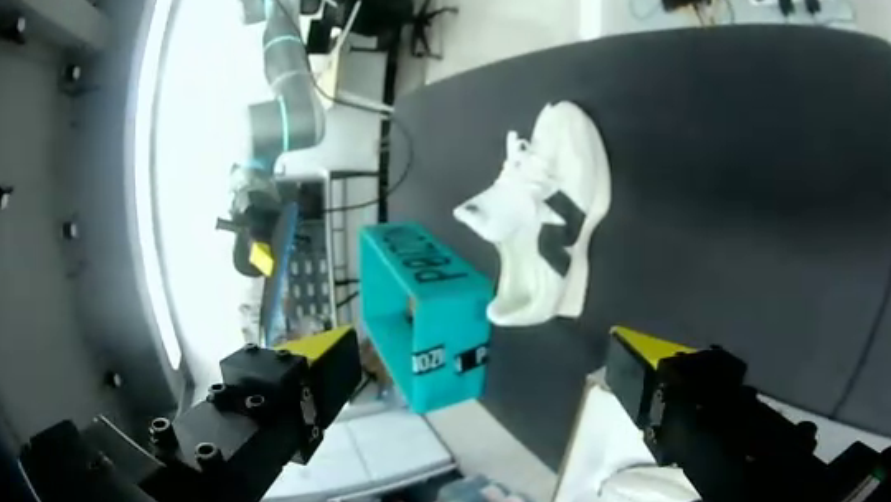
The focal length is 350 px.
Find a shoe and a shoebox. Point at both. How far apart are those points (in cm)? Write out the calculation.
Shoe: pixel (542, 212), depth: about 40.2 cm
Shoebox: pixel (604, 446), depth: about 37.7 cm
Offset in the image plane: about 34.2 cm
Depth offset = 40.2 - 37.7 = 2.5 cm
Distance = sqrt(offset in the image plane^2 + depth offset^2) = sqrt(34.2^2 + 2.5^2) = 34.3 cm
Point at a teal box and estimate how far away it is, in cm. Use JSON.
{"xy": [424, 299], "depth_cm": 54.7}
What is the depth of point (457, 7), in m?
2.204
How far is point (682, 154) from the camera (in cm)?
32.6
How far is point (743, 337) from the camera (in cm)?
26.2
